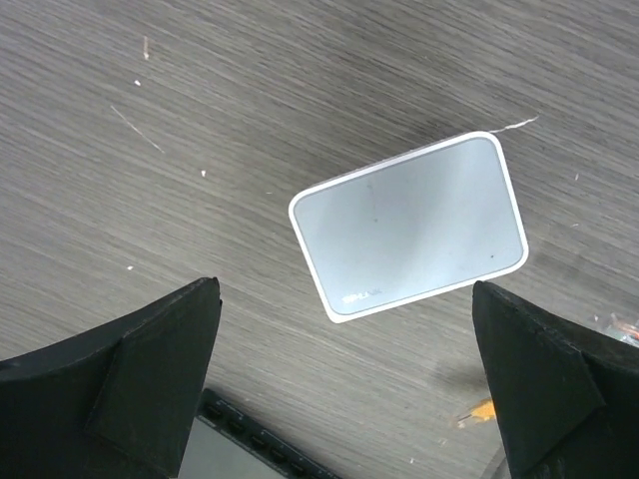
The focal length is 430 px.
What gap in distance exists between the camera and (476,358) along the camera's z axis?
0.777 ft

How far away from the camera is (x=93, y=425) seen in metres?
0.08

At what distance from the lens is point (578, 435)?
0.08 meters

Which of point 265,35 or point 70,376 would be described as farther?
point 265,35

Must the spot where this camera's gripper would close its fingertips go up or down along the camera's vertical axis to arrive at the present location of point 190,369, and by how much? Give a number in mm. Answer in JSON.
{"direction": "down", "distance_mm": 19}

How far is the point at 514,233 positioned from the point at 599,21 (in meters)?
0.10

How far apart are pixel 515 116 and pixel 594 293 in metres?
0.10

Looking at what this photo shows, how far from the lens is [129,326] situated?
102 mm

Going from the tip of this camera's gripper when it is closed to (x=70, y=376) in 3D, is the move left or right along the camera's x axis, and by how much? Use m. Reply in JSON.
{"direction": "left", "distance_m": 0.050}

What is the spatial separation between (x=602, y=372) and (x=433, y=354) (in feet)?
0.58

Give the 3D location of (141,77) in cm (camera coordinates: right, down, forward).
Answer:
(-9.1, -8.3, 22.8)

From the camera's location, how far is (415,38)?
0.20 m

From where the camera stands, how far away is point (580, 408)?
0.249 ft

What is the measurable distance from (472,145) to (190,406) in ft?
0.50

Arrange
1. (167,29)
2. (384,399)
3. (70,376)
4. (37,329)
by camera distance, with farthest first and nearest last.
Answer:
(37,329) → (384,399) → (167,29) → (70,376)

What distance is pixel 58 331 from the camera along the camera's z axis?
27.5 cm

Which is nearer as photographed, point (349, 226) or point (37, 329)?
point (349, 226)

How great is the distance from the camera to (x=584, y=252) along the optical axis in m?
0.21

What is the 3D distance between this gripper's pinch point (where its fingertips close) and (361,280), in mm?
64

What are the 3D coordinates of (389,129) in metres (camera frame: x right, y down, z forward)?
(0.036, -0.055, 0.214)

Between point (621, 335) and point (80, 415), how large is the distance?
0.825 feet

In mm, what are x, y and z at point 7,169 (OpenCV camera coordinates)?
(-174, -39, 252)

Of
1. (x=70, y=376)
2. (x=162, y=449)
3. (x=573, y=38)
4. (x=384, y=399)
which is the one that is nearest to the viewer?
(x=70, y=376)

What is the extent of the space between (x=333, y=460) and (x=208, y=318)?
17.4 cm

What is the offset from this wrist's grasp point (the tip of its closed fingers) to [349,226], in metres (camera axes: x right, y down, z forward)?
(0.006, -0.025, 0.057)

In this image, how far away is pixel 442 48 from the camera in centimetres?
20.1
